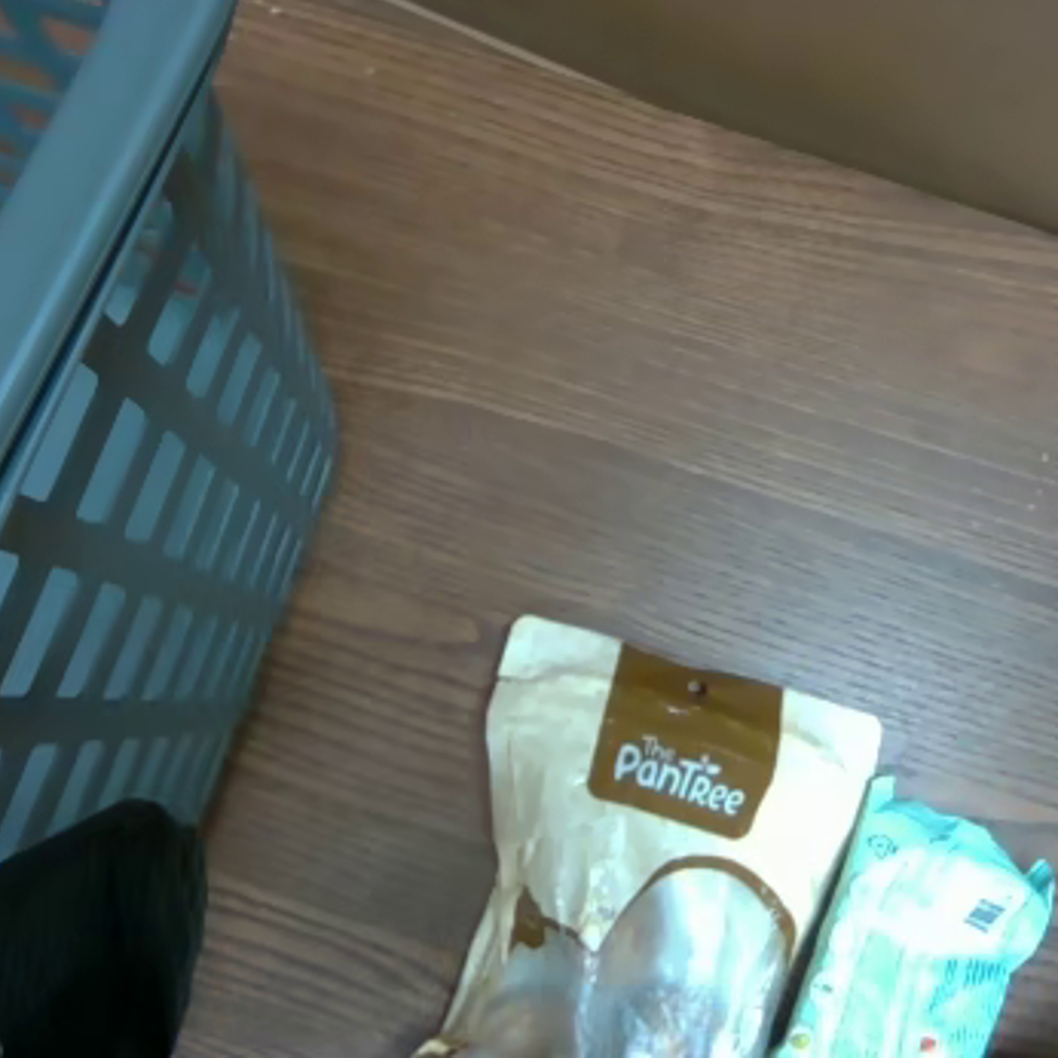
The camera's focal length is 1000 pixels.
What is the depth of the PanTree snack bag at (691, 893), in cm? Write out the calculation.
Actual size ≈ 12.2 cm
Edge pixels: (495, 841), (808, 924)
Apparent size = sqrt((808 - 495)^2 + (924 - 841)^2) = 324 px
Distance from the camera = focal length * actual size / apparent size = 1000 * 12.2 / 324 = 37.7 cm
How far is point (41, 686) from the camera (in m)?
0.212
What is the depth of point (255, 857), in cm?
38.3
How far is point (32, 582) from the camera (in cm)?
19.4
